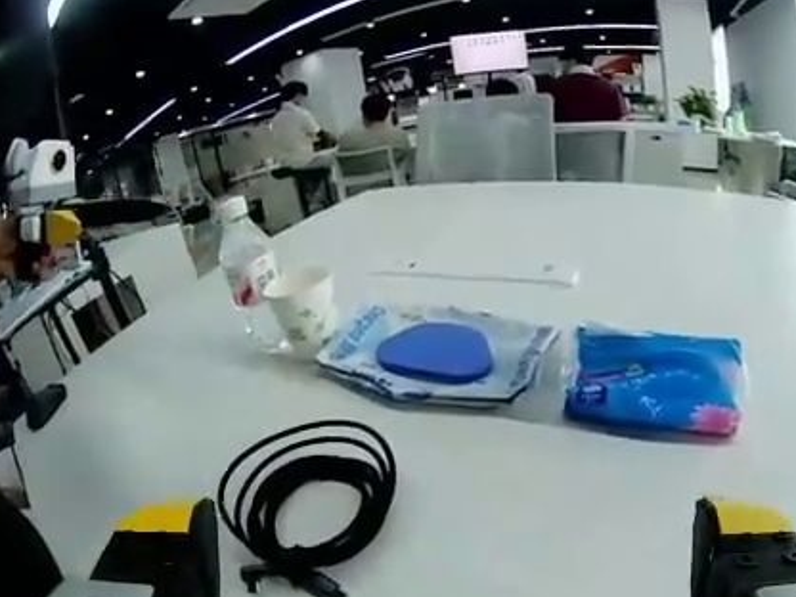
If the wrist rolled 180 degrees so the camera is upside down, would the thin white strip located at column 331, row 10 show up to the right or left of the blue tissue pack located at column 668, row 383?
right
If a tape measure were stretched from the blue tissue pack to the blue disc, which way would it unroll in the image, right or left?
left
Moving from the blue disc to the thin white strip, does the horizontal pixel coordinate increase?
no
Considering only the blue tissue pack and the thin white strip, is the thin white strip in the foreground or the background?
the background
